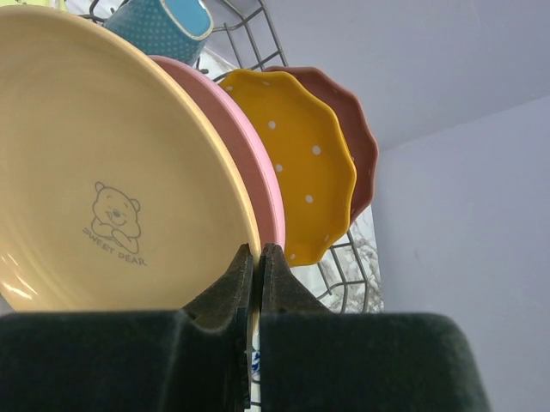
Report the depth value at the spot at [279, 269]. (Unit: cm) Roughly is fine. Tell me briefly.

Depth: 11 centimeters.

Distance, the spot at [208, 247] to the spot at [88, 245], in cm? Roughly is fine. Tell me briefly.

Just about 8 centimeters.

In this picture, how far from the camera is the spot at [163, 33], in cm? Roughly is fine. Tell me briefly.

I'd estimate 27 centimeters.

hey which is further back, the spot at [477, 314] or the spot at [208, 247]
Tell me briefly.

The spot at [477, 314] is deeper.

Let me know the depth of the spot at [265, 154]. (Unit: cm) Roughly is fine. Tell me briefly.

Depth: 19 centimeters.

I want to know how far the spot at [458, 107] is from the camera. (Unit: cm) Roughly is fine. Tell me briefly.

About 65 centimeters.

